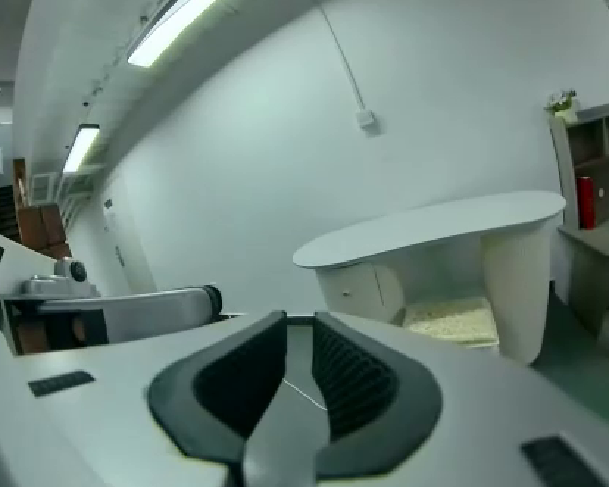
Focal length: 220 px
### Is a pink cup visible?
no

### How far away does the table located at x=442, y=231 sit from the point where this was shot (feet)? Leave out the unit. Write 'N/A' for anything that's not in the picture.
2.4

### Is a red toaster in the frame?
no

